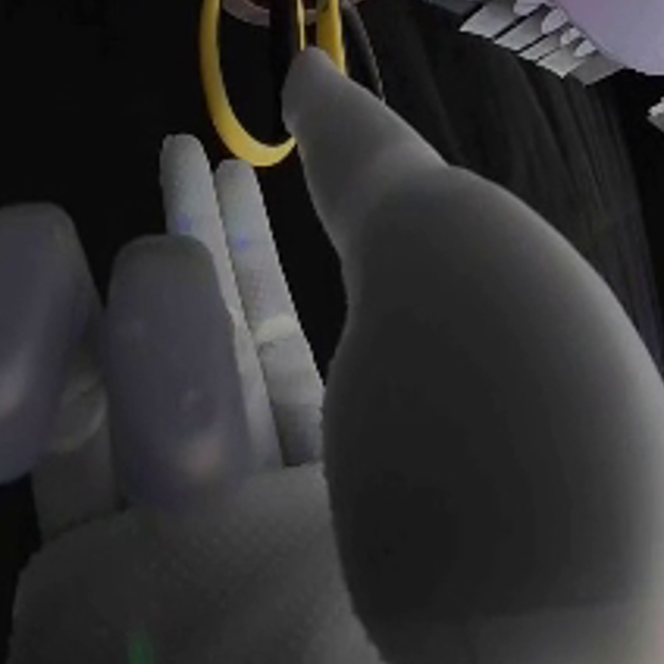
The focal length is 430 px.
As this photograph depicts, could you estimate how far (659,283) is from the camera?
2.280 m

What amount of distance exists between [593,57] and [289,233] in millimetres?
578

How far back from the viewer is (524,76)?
1197 millimetres

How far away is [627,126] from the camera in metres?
2.181

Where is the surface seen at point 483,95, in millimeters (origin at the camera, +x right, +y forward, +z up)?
(398, 989, 492)

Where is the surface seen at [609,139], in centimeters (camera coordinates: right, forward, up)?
(149.8, 187.2, 79.9)

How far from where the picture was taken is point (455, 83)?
0.912 metres

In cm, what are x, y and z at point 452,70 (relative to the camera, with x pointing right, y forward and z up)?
(28.9, 90.8, 50.1)

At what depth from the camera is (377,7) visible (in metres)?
0.742

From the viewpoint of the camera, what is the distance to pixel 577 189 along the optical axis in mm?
1383

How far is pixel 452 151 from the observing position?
86.3cm

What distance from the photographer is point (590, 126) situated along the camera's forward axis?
5.411 ft

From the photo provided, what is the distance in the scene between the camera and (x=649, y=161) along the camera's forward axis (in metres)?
2.137
